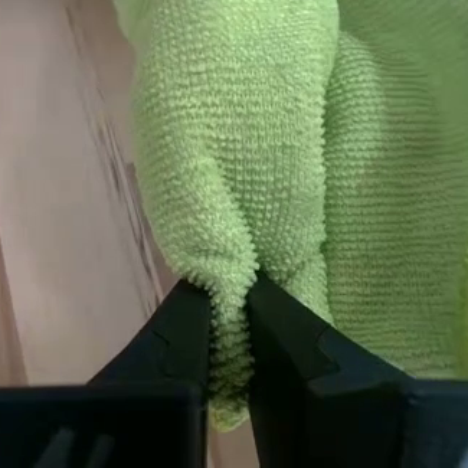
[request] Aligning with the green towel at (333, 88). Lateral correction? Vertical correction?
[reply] 3.2 cm to the right, 4.2 cm up
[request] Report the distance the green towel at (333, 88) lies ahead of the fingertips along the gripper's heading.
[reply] 3.6 cm
